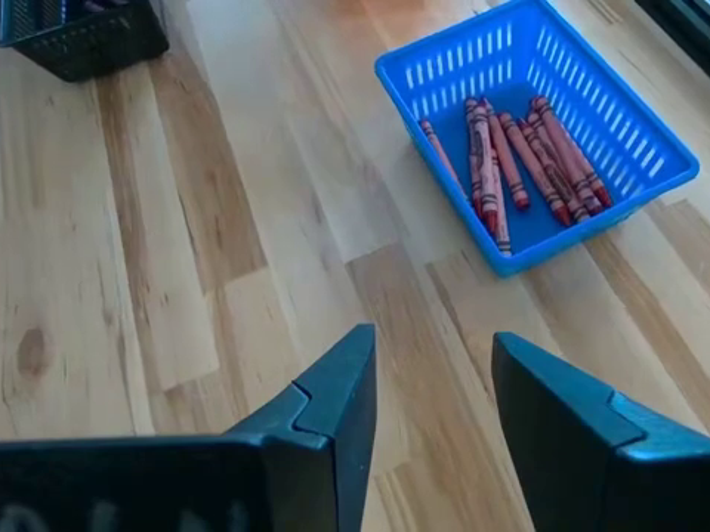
Identify whichever of the point at (577,429) and the point at (624,364) lies farther from the camera. Answer: The point at (624,364).
How far back from the lens is the point at (194,93) (cm)? Answer: 38 cm.
How far is the point at (624,364) away from the point at (194,93) (cm)? Answer: 35 cm.
How far from the point at (577,429) is the point at (70,203) (cm)? Answer: 38 cm.
does the point at (70,203) sit closer to the lens than the point at (80,421) does Answer: Nope.
